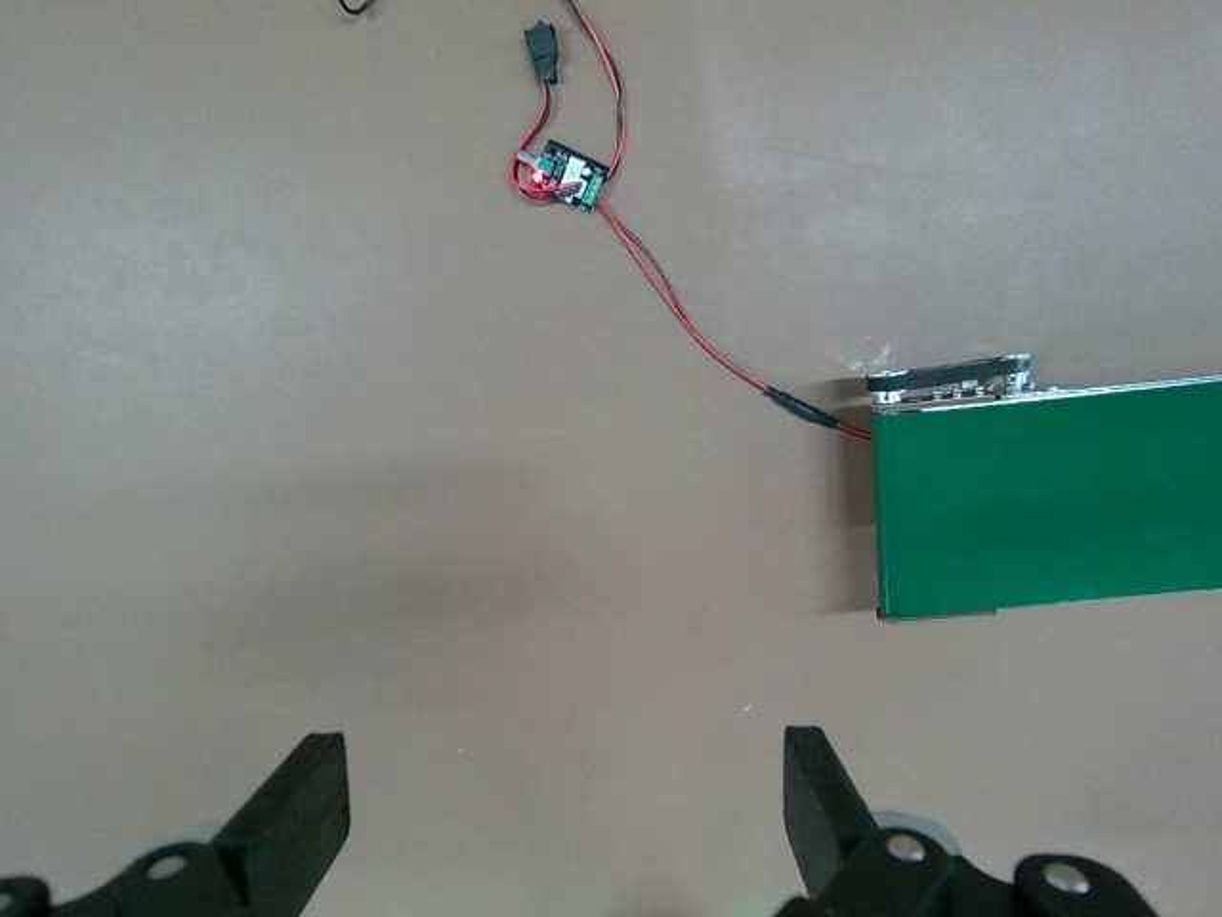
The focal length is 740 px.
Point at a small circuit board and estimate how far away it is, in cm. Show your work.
Pixel: (562, 167)
Endpoints: (539, 158), (601, 192)
Span in the image = √((601 - 539)² + (192 - 158)²) = 71 px
Real span ≈ 5.1 cm
Distance = focal length × real span / span in the image = 740 × 5.1 / 71 = 53.2 cm
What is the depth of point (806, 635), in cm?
60.7
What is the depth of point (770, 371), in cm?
56.7
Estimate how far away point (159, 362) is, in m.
0.58
